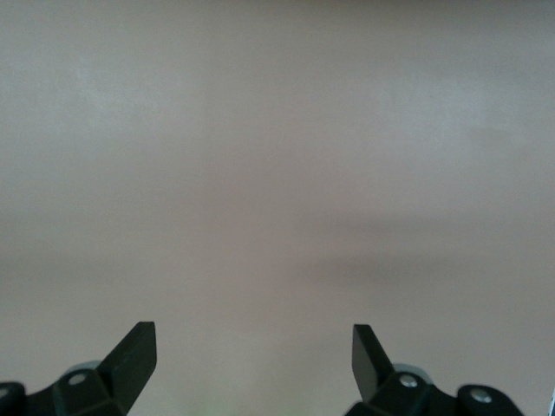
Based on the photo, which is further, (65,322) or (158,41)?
(65,322)

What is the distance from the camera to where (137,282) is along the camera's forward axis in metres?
0.596

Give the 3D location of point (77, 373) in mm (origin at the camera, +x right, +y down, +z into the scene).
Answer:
(-82, 67, 135)

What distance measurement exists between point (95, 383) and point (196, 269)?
50.8 centimetres

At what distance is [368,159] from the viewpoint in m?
0.585

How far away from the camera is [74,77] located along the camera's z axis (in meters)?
0.523

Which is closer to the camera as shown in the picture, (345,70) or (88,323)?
(345,70)

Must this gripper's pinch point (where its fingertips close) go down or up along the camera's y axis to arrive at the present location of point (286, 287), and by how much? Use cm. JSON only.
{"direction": "down", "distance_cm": 8.4}

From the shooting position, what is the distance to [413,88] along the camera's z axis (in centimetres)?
56.6

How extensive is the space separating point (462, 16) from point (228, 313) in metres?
0.651

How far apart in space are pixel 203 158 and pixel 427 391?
1.686 feet

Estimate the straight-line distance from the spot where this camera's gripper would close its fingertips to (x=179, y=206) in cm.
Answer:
44.8

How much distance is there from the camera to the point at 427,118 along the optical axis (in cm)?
57.8

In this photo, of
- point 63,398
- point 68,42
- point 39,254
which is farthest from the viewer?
point 39,254

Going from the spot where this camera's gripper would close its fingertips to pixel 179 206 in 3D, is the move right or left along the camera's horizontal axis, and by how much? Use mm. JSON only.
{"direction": "left", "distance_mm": 161}

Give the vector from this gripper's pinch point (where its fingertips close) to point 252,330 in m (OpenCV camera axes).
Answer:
(-0.040, 0.169, 0.466)

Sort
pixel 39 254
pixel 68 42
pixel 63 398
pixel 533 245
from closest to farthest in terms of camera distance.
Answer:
1. pixel 63 398
2. pixel 68 42
3. pixel 39 254
4. pixel 533 245

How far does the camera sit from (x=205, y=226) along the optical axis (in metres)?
0.587

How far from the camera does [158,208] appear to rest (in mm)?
574

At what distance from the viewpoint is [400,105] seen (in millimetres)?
571

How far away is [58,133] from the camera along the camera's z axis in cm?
53.7

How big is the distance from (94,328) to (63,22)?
513 millimetres

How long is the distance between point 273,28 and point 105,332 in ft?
1.984

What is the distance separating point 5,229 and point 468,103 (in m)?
0.819

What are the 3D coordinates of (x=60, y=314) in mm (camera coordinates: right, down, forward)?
(-393, 188, 595)

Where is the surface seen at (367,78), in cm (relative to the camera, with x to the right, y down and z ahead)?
(14.6, -21.9, 55.8)

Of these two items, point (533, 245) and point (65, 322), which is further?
point (533, 245)
